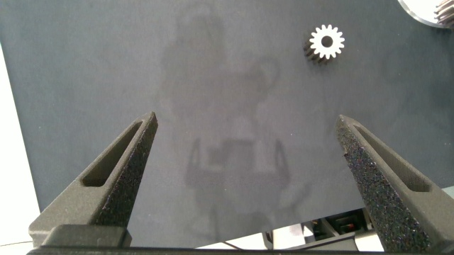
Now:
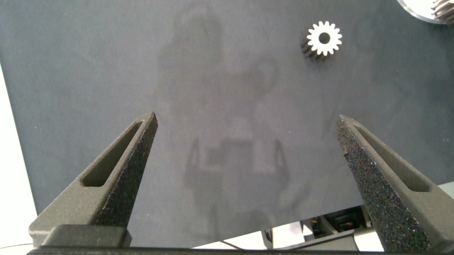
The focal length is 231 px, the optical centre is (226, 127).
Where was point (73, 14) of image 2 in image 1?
[78, 16]
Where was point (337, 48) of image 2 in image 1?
[339, 51]
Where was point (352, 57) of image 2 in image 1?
[355, 60]
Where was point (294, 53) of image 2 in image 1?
[296, 56]
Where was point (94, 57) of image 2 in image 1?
[98, 58]
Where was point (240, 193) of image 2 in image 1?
[242, 194]
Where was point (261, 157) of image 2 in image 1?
[263, 159]
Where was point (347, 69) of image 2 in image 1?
[350, 72]
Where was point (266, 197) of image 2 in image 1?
[267, 198]
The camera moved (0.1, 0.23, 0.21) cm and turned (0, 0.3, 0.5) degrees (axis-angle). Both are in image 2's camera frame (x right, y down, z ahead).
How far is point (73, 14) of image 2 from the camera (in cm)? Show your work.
Match in image 1: (78, 16)
Lens distortion: small
Corrected for the turn = (78, 16) rotated by (0, -0.3, -0.5) degrees = (75, 17)
Parallax in y = 17 − 14 = 3 px, too small to triangulate
Estimated depth ≈ 30.6 cm
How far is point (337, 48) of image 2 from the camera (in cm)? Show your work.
Match in image 1: (339, 51)
Lens distortion: small
Corrected for the turn = (339, 51) rotated by (0, -0.3, -0.5) degrees = (337, 50)
Parallax in y = 50 − 48 = 2 px, too small to triangulate
Estimated depth ≈ 28.2 cm
